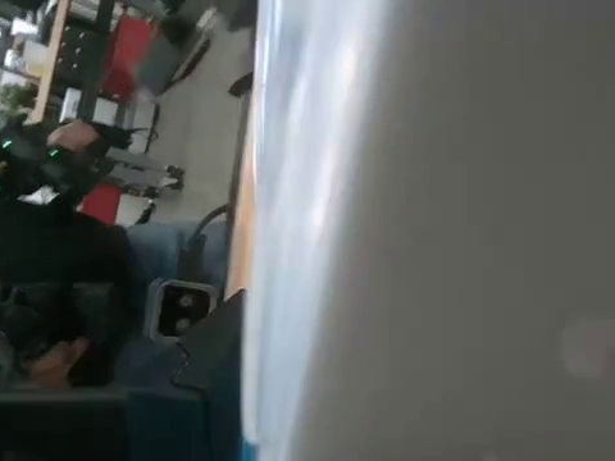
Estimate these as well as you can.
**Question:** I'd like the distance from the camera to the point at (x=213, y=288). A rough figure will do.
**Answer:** 31 centimetres

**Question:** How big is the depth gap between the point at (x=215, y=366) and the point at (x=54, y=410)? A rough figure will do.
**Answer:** 3 centimetres

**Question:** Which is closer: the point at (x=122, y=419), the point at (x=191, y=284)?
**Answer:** The point at (x=122, y=419)

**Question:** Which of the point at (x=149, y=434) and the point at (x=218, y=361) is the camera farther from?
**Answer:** The point at (x=218, y=361)

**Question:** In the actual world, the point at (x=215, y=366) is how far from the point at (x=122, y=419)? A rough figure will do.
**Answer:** 3 centimetres

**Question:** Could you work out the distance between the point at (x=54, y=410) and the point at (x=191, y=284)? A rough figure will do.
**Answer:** 28 centimetres

